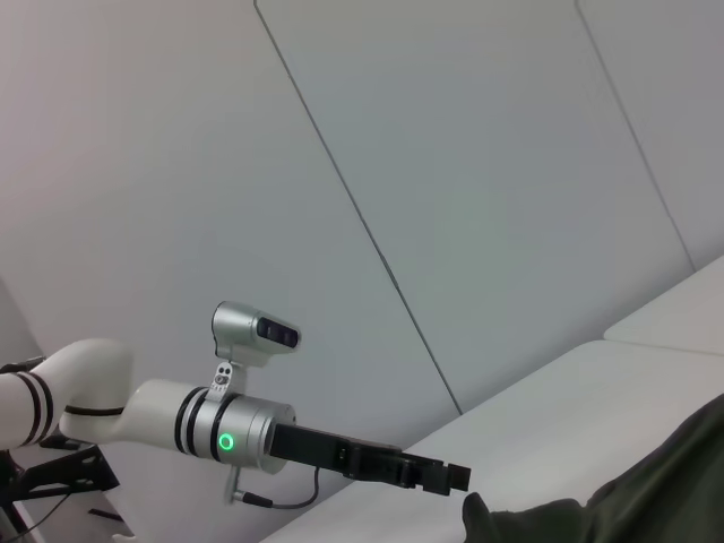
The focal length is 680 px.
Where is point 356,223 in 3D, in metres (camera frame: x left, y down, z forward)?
(0.015, -0.066, 0.858)

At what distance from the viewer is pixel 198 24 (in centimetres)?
80.3

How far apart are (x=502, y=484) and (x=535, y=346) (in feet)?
1.00

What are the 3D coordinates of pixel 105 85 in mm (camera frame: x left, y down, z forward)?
(298, -215, 783)

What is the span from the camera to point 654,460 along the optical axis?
1.790 feet

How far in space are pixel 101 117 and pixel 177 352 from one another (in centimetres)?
28.3

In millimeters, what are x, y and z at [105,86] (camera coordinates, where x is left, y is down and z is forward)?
(298, -214, 784)

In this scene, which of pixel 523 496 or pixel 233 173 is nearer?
pixel 523 496

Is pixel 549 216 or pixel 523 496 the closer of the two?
pixel 523 496

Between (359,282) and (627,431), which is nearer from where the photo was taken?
(627,431)

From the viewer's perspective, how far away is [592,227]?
3.065 ft

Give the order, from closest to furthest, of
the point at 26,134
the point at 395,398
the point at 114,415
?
the point at 114,415 → the point at 26,134 → the point at 395,398

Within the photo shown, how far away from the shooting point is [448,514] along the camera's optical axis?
647 mm

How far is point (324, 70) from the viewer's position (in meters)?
0.84

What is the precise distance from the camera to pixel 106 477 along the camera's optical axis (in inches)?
59.86

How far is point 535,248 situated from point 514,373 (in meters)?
0.17

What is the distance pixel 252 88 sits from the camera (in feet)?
2.69

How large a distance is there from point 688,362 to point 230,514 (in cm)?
54.3

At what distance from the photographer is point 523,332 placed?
3.004 ft

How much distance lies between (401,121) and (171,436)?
49.4 cm

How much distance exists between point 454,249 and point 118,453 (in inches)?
18.82

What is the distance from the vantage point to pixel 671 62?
3.100 feet

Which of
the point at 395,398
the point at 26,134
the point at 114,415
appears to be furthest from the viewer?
the point at 395,398
